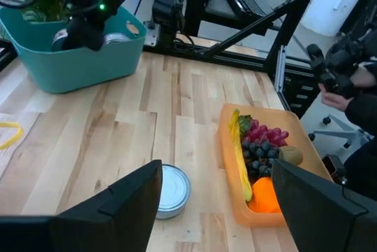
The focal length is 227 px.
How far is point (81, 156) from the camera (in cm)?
40.8
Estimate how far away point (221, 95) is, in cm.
64.1
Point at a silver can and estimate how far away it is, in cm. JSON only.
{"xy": [169, 192], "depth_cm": 35.8}
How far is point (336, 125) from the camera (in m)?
2.195
